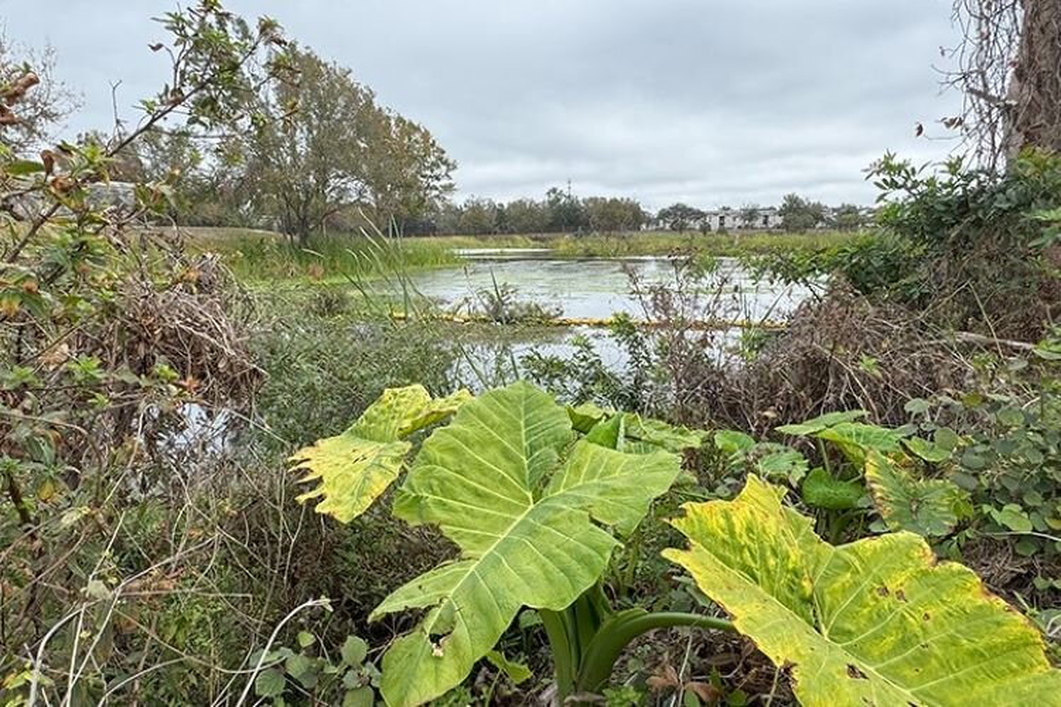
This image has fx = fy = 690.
which one is more distant the large green leaf @ (369, 450) or the thick green stalk @ (624, 635)
Tell me briefly. My answer is the large green leaf.
